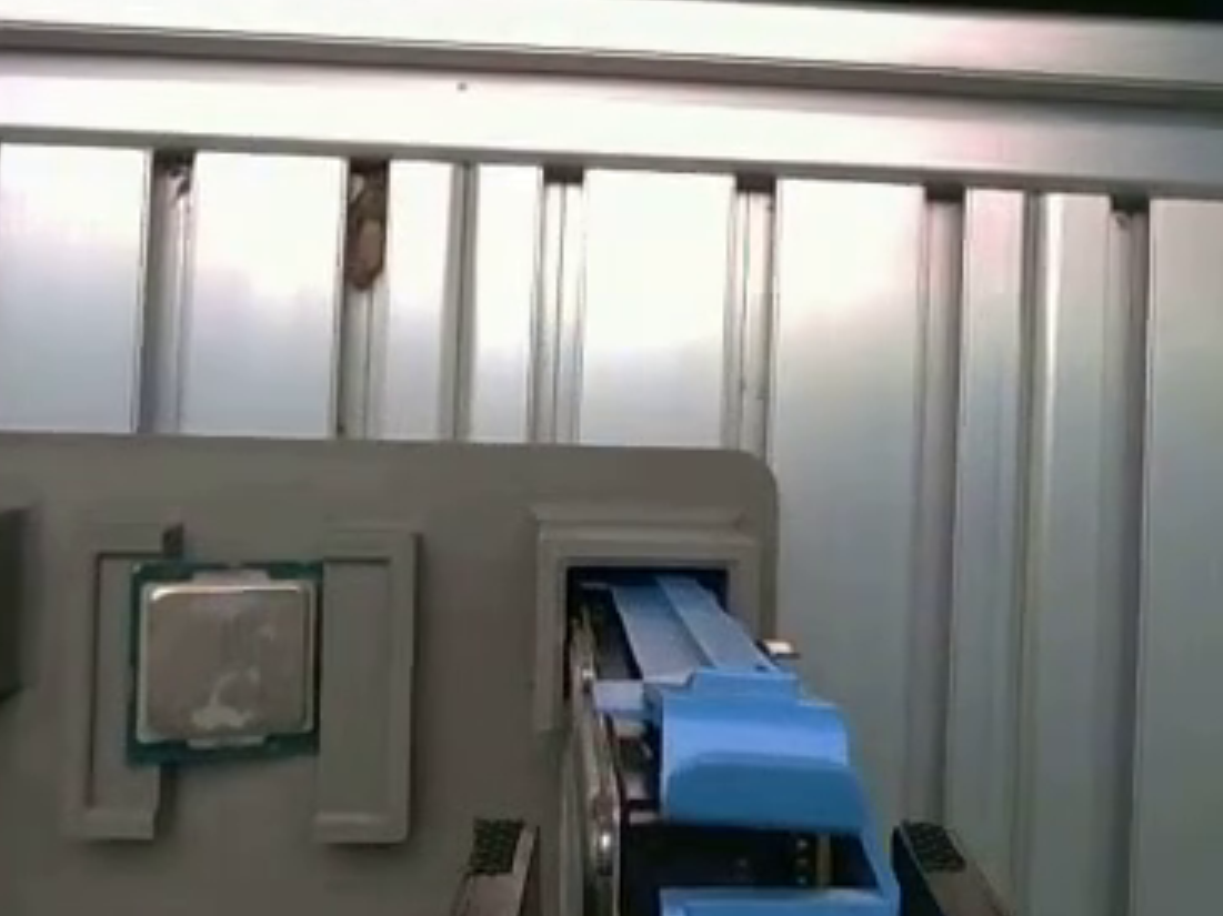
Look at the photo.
The square chip has a width of three centimetres.
The square chip is at a depth of twenty-five centimetres.
